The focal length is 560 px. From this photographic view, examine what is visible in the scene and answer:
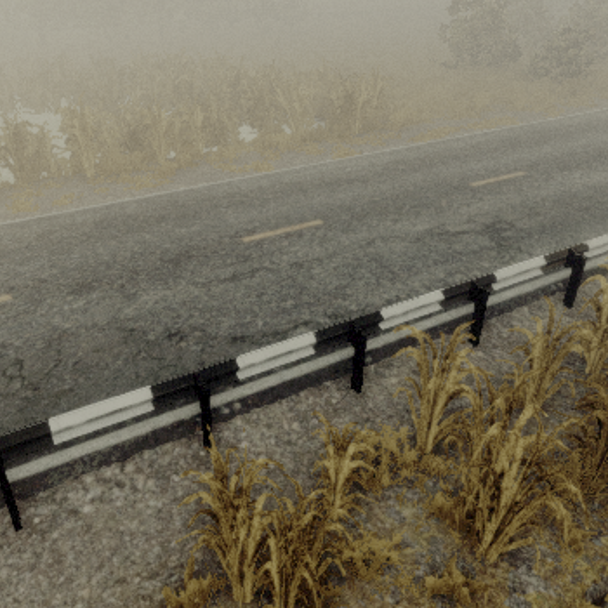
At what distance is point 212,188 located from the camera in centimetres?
1293

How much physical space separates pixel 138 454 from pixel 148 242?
5067mm

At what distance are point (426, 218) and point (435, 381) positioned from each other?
20.3 ft

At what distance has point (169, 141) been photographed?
15.1 m

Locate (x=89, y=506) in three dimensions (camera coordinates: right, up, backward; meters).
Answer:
(-2.16, -2.01, -5.45)

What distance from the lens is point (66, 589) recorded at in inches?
186

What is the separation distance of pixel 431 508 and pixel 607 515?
5.42 ft

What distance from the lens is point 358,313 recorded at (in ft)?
27.3

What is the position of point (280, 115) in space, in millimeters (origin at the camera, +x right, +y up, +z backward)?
(-836, 6294, -18212)

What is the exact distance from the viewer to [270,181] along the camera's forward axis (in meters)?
13.3

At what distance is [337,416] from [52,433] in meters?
3.19

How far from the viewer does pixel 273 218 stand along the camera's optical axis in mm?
11186

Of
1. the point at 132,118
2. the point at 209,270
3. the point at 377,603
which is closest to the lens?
the point at 377,603

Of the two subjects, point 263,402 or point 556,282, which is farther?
point 556,282

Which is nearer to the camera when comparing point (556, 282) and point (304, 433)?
point (304, 433)

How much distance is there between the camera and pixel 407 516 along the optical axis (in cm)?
559

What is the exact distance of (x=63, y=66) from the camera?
76.1 ft

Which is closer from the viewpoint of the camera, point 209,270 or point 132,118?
point 209,270

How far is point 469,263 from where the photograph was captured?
978cm

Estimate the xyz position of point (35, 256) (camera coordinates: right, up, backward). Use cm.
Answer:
(-483, 86, -950)

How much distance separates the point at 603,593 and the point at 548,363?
7.28 feet

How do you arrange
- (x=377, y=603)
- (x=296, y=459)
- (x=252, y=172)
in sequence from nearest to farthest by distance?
(x=377, y=603) → (x=296, y=459) → (x=252, y=172)
